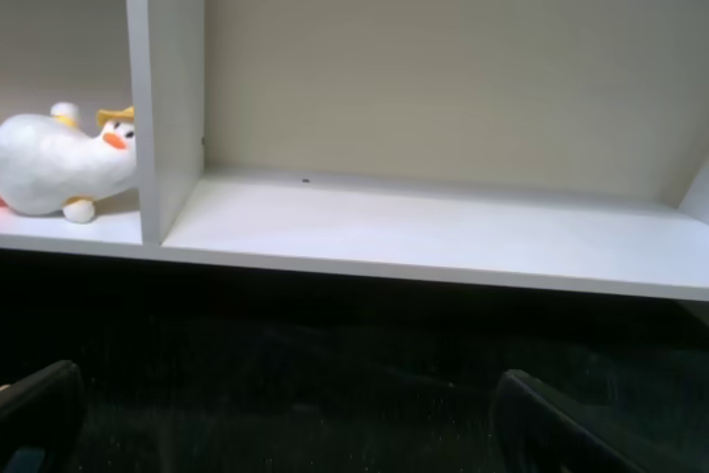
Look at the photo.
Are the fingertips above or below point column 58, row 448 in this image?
The fingertips appear above point column 58, row 448 in the image.
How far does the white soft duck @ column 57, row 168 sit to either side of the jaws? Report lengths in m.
Something like 0.208 m left.
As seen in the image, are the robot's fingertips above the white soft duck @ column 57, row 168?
No.
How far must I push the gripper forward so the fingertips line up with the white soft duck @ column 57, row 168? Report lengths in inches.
Looks like 9.6 in.
